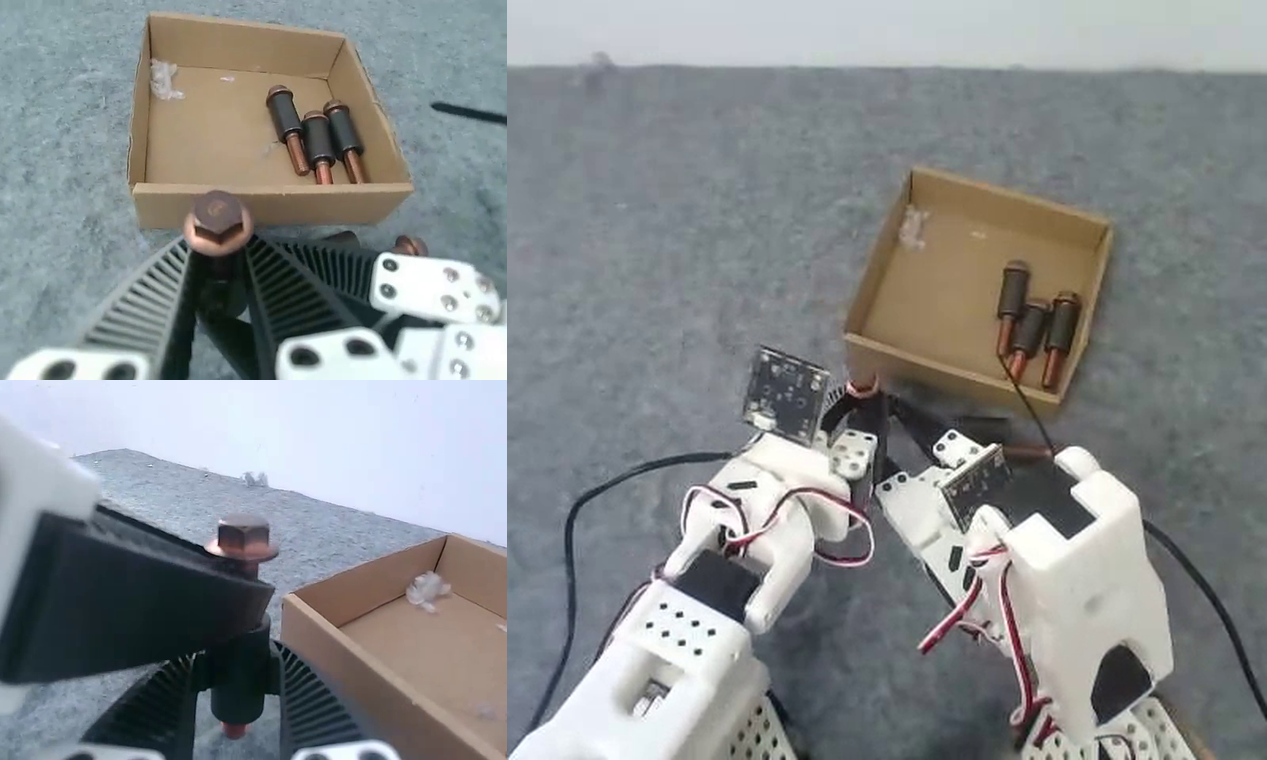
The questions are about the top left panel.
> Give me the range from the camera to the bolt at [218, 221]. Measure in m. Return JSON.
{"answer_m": 0.104}
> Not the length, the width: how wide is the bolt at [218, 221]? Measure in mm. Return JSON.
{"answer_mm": 19}
